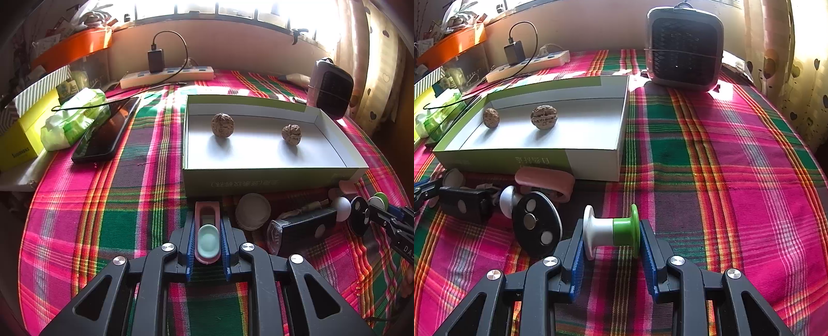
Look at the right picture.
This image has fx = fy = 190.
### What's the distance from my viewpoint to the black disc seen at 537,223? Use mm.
It's roughly 115 mm from the lens.

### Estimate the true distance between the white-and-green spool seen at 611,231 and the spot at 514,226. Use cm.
It's about 7.3 cm.

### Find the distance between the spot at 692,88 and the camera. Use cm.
That's 26.3 cm.

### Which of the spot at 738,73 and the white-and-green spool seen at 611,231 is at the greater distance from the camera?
That's the spot at 738,73.

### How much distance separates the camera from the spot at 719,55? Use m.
I'd say 0.212 m.

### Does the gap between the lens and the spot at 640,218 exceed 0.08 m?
yes

